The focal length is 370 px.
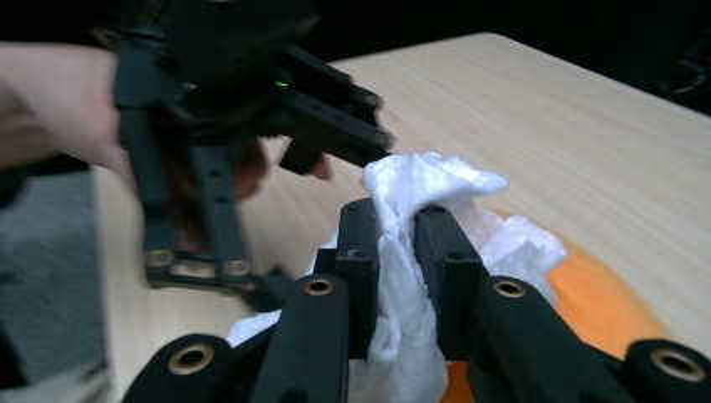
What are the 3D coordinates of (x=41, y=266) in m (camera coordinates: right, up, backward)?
(-0.919, -0.190, -1.059)

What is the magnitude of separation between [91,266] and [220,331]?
3.665ft

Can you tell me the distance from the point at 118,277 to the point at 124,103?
160 mm

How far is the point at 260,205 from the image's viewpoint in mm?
289

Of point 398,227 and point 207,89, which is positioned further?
point 207,89

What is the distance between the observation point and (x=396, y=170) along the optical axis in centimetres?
11.8

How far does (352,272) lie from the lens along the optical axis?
0.074 meters

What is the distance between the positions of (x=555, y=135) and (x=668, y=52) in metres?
1.386

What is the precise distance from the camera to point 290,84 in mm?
153

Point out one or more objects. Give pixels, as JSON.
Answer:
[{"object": "orange ball", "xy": [597, 294]}, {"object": "wipe", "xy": [436, 178]}]

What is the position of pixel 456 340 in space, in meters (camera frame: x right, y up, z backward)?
(0.021, -0.028, -0.075)

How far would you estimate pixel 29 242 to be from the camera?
1125 millimetres

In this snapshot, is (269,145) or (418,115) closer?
(269,145)

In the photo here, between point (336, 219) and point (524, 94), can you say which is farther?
point (524, 94)

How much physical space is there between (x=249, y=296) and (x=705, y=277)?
11.61 inches

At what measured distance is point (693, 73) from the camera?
135.3cm

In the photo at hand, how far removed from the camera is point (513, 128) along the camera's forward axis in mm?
381

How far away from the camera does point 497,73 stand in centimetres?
48.5
